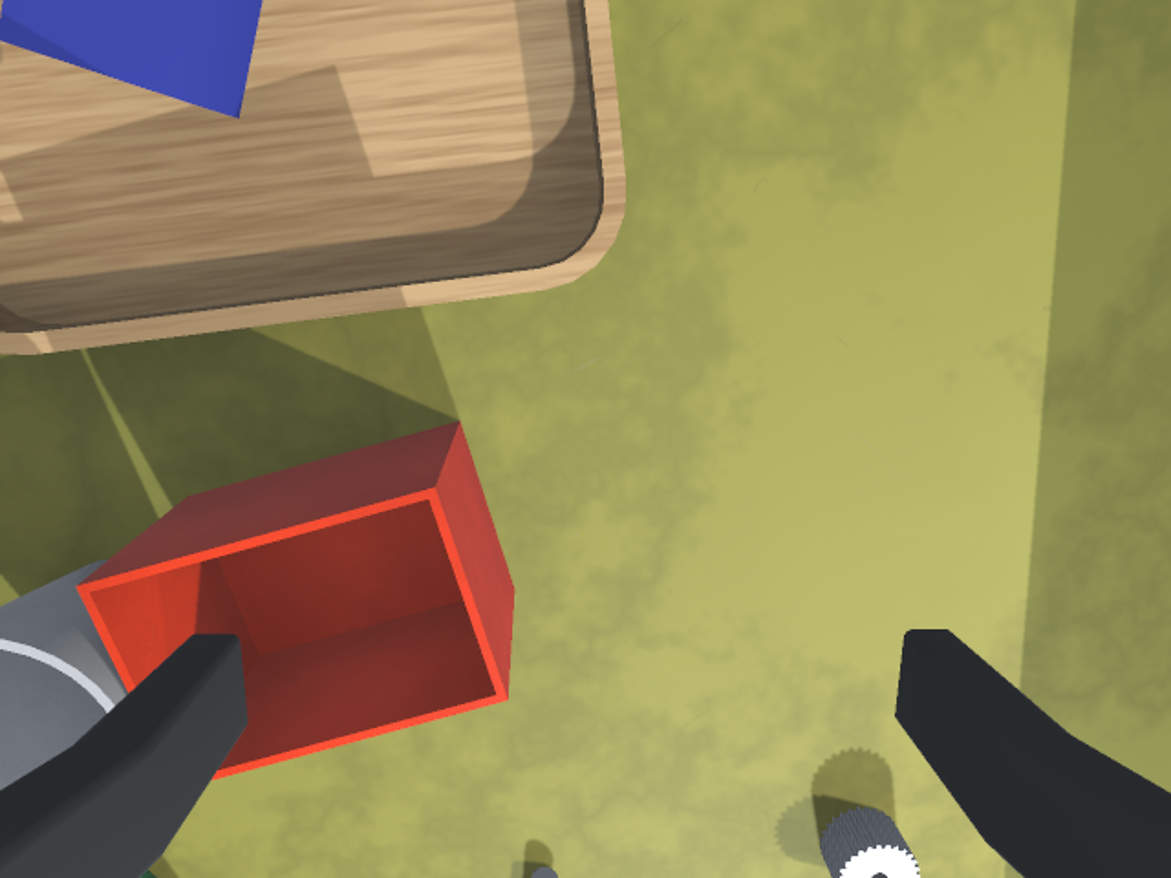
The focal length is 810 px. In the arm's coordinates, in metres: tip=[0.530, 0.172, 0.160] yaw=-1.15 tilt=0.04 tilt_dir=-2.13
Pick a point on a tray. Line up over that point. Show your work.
Tray: pixel (311, 174)
Spot straight below the gripper: (553, 404)
Error right in the picture ≈ -0.076 m
Error up in the picture ≈ 0.075 m
Picture right, in the arm's axes = (cos(yaw), sin(yaw)) = (cos(-1.15), sin(-1.15)) = (0.408, -0.913)
Picture up, in the arm's axes = (-sin(yaw), cos(yaw)) = (0.913, 0.408)
Move = error right × picture right + error up × picture up = -0.076 × (0.408, -0.913) + 0.075 × (0.913, 0.408) = (0.037, 0.100) m
Goal = tip + move = (0.530, 0.172) + (0.037, 0.100) = (0.567, 0.272) m
Length of the move = √(0.037² + 0.100²) = 0.107 m
Already lined up (within 0.02 m)? 0.107 ≥ 0.02, so no
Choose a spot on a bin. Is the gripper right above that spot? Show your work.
Bin: pixel (326, 595)
Spot straight below the gripper: (553, 404)
Error right in the picture ≈ -0.083 m
Error up in the picture ≈ -0.069 m
Picture right, in the arm's axes = (cos(yaw), sin(yaw)) = (cos(-1.15), sin(-1.15)) = (0.408, -0.913)
Picture up, in the arm's axes = (-sin(yaw), cos(yaw)) = (0.913, 0.408)
Move = error right × picture right + error up × picture up = -0.083 × (0.408, -0.913) + (-0.069) × (0.913, 0.408) = (-0.097, 0.048) m
Goal = tip + move = (0.530, 0.172) + (-0.097, 0.048) = (0.433, 0.220) m
Length of the move = √((-0.097)² + 0.048²) = 0.108 m
Lined up (within 0.02 m)? 0.108 ≥ 0.02, so no
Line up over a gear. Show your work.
Gear: pixel (866, 847)
Spot straight below the gripper: (553, 404)
Error right in the picture ≈ 0.121 m
Error up in the picture ≈ -0.173 m
Picture right, in the arm's axes = (cos(yaw), sin(yaw)) = (cos(-1.15), sin(-1.15)) = (0.408, -0.913)
Picture up, in the arm's axes = (-sin(yaw), cos(yaw)) = (0.913, 0.408)
Move = error right × picture right + error up × picture up = 0.121 × (0.408, -0.913) + (-0.173) × (0.913, 0.408) = (-0.109, -0.181) m
Goal = tip + move = (0.530, 0.172) + (-0.109, -0.181) = (0.421, -0.009) m
Length of the move = √((-0.109)² + (-0.181)²) = 0.211 m
Already lined up (within 0.02 m)? 0.211 ≥ 0.02, so no
